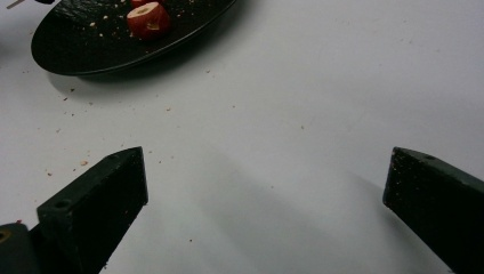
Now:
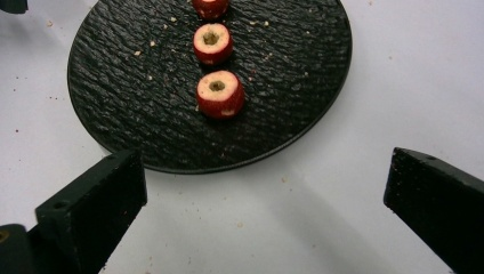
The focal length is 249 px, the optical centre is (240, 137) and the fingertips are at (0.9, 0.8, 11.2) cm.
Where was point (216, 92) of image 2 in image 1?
[142, 13]
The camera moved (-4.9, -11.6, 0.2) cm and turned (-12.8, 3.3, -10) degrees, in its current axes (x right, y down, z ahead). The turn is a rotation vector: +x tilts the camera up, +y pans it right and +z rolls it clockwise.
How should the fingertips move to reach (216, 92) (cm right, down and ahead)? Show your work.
In image 1: (142, 13)
Lens distortion: small
Without the rotation = (142, 13) rotated by (12.8, -3.3, 10) degrees = (140, -92)
Shift in y = -92 - 92 = -184 px
Pixels from centre = -92 - 137 = -229 px
Depth = (focal length × move down - pixels from centre × move ahead) / shift = (249 × (-11.6) - (-229) × 0.2) / (-184) = (-2888.4 - (-45.8)) / (-184) = -2842.6 / (-184) = 15.4 cm
Right of the camera = (x - centre x) × depth / focal length = (216 - 240) × 15.4 / 249 = -1.5 cm
Down from the camera = (y - centre y) × depth / focal length = (92 - 137) × 15.4 / 249 = -2.8 cm
Offset = (right, down, depth) - fingertips = (-1.5, -2.8, 15.4) - (0.9, 0.8, 11.2) = (-2.4, -3.6, 4.2) cm
Between the fingers? no
